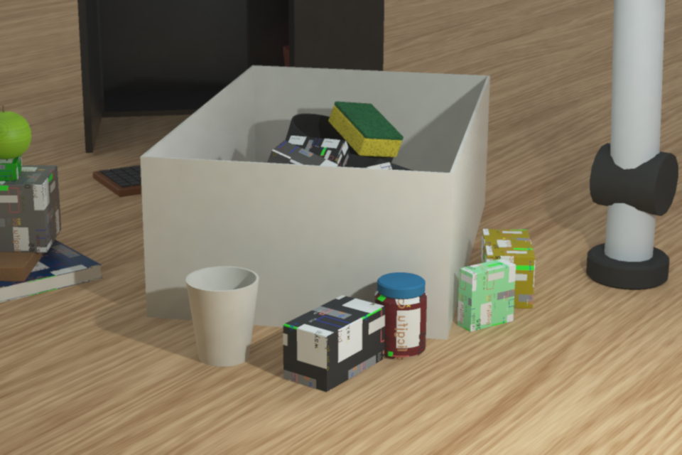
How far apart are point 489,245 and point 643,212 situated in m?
0.227

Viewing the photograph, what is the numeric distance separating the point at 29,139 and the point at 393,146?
21.54 inches

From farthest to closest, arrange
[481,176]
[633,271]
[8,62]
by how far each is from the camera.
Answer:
[8,62] > [481,176] > [633,271]

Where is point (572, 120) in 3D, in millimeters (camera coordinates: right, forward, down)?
(487, 2886, -225)

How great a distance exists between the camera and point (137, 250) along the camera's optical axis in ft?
6.799

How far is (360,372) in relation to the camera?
64.94 inches

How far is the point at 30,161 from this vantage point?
8.374 feet

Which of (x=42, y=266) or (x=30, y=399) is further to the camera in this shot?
(x=42, y=266)

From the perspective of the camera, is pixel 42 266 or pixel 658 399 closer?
pixel 658 399

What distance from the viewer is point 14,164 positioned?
1914 mm

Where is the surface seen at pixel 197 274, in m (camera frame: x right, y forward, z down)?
(-0.177, 1.686, 0.058)

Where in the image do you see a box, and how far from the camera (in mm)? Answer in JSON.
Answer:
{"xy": [486, 294], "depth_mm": 1772}

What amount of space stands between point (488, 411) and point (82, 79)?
50.78 inches

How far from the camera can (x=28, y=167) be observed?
1.989 m

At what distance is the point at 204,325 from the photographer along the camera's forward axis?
1647 mm

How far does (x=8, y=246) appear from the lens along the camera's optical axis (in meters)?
1.933

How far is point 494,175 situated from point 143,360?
988 millimetres

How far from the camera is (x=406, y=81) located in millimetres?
2267
